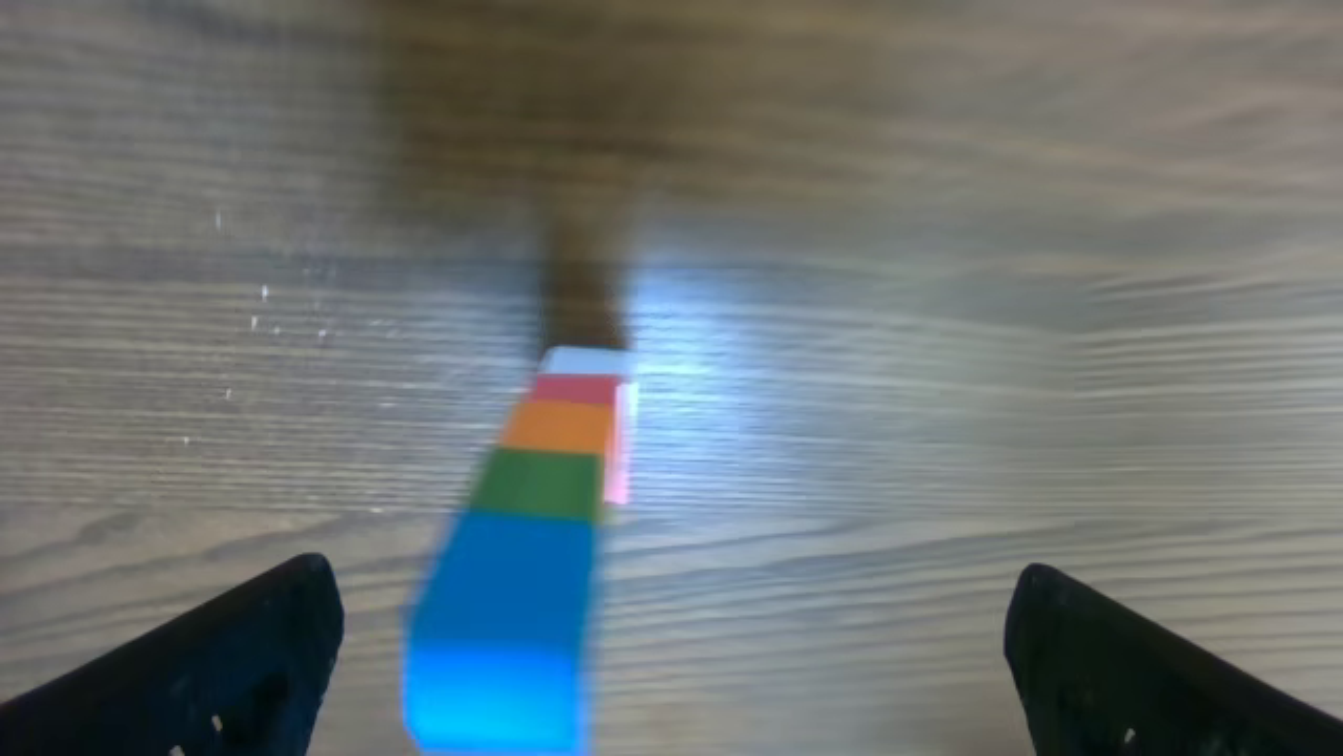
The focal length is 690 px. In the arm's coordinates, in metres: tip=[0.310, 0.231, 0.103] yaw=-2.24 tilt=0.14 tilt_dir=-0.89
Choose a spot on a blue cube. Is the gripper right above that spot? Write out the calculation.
Blue cube: at (500, 618)
Going straight down, the gripper lands at: (664, 342)
Offset right in the picture: about -0.026 m
Offset up in the picture: about -0.006 m
Picture right, in the arm's axes = (cos(yaw), sin(yaw)) = (cos(-2.24), sin(-2.24)) = (-0.620, -0.784)
Picture up, in the arm's axes = (-sin(yaw), cos(yaw)) = (0.784, -0.620)
Move = offset right * picture right + offset up * picture up = -0.026 * (-0.620, -0.784) + (-0.006) * (0.784, -0.620) = (0.011, 0.024) m
Target = tip + move = (0.310, 0.231) + (0.011, 0.024) = (0.321, 0.255) m
Length of the move = sqrt(0.011^2 + 0.024^2) = 0.026 m
Lined up (within 0.02 m)? 0.026 >= 0.02, so no
